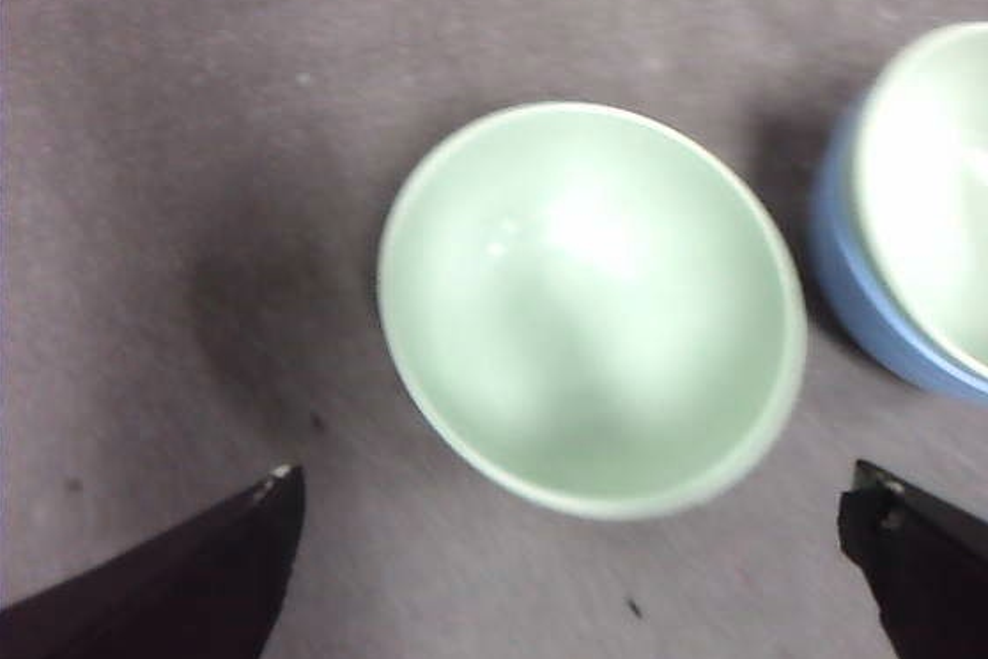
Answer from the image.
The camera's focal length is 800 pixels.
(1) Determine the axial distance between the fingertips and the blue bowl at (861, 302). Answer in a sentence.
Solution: In the pointing direction, the distance still to close between the jaws and the blue bowl is 16.0 centimeters.
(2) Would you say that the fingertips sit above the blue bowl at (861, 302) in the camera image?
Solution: No.
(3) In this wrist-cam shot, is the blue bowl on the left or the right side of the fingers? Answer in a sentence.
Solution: The blue bowl lies to the gripper's right.
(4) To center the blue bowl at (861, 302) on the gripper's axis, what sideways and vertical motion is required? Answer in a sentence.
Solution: The sideways and vertical offset from the gripper's axis to the blue bowl at (861, 302) is 10.2 centimeters right and 2.1 centimeters down.
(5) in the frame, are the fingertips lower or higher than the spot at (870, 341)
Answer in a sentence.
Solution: The fingertips are lower in the frame.
